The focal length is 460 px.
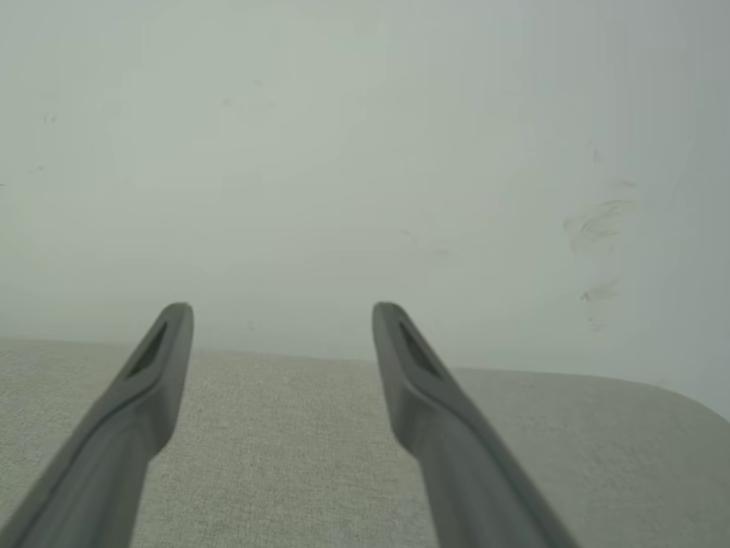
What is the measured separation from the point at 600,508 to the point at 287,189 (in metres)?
0.474

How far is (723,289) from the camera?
0.677 meters

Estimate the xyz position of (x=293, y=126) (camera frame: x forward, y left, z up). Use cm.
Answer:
(58.5, 9.3, 19.1)

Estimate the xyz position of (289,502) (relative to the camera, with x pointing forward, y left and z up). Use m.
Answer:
(0.286, 0.048, -0.150)

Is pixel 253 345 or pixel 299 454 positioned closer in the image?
pixel 299 454

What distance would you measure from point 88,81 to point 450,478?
2.228ft

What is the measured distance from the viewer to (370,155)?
601 millimetres

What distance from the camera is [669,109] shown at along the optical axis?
0.601 metres

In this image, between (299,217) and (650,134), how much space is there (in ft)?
1.445

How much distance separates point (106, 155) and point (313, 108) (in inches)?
11.68

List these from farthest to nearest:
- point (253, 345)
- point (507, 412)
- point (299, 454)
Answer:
point (253, 345) → point (507, 412) → point (299, 454)

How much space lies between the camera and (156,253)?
0.630 metres

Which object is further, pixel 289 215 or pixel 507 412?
pixel 289 215

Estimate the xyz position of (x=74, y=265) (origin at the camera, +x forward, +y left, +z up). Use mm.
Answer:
(631, 447, 16)

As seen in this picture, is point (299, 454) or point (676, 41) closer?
point (299, 454)

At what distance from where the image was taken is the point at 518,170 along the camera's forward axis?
616 mm

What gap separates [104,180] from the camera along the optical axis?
23.37 inches

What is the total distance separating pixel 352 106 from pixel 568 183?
0.289 m

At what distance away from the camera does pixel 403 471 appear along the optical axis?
1.079ft

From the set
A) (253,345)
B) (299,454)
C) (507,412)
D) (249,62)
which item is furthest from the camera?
(253,345)

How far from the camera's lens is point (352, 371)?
468 millimetres

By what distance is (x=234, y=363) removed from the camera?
0.463 m

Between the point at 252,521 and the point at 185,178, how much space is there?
47.4cm
